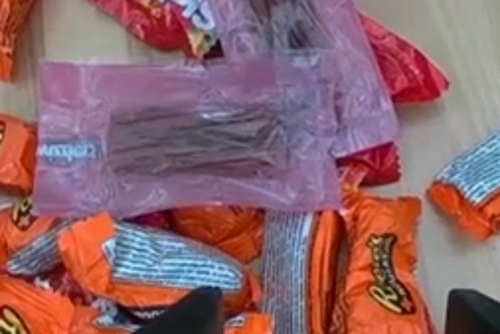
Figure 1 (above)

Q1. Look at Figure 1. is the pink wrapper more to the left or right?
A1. left

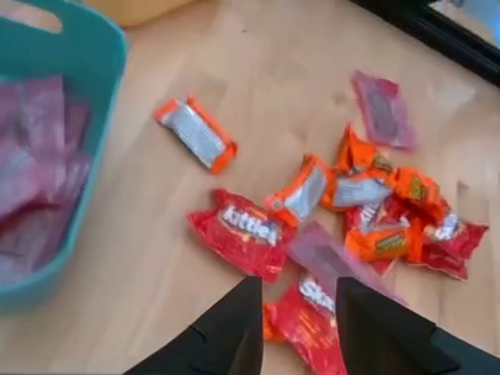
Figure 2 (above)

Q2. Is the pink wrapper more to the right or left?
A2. right

